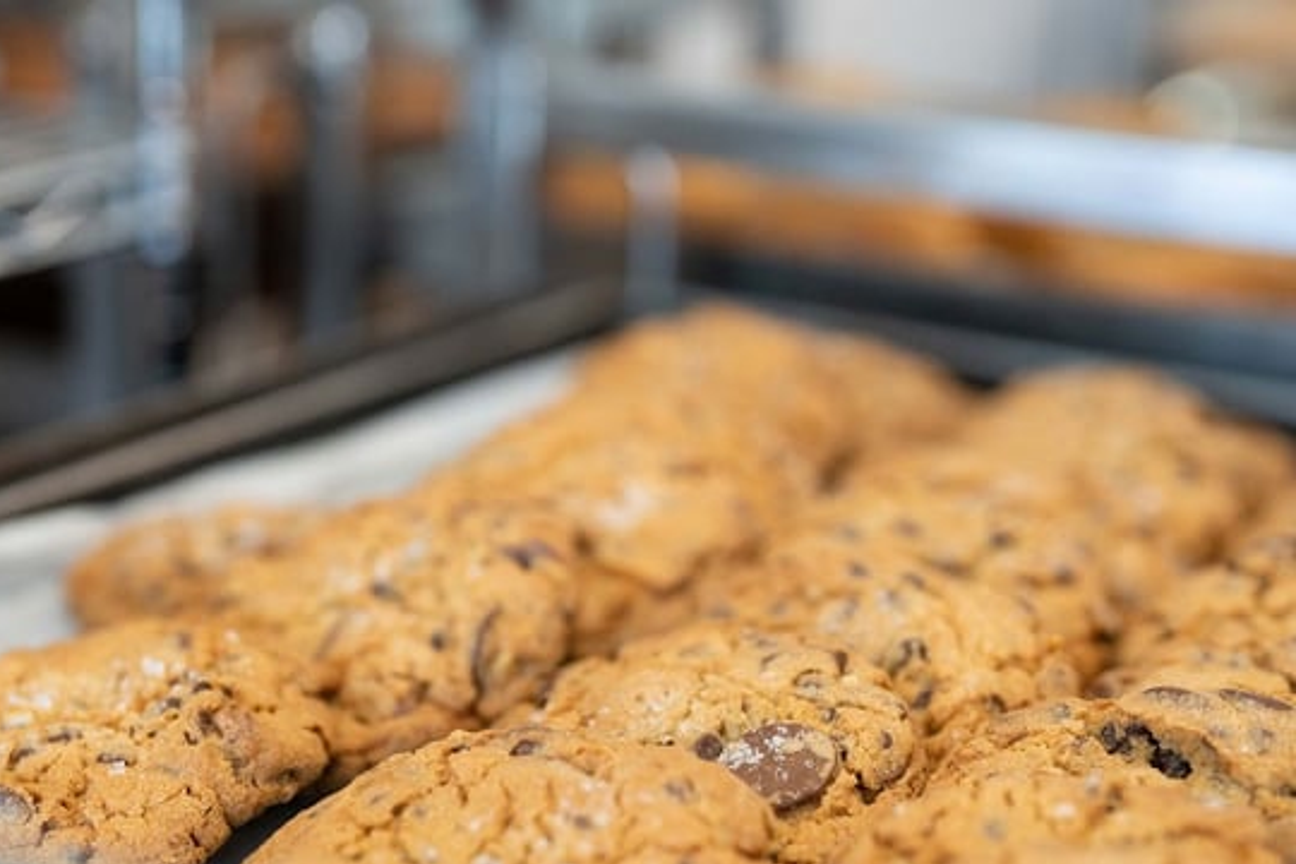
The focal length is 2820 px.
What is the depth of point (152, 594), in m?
0.581
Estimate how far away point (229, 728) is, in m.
0.503
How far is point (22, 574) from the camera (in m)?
0.607
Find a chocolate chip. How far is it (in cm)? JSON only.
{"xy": [783, 764], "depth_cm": 47.7}
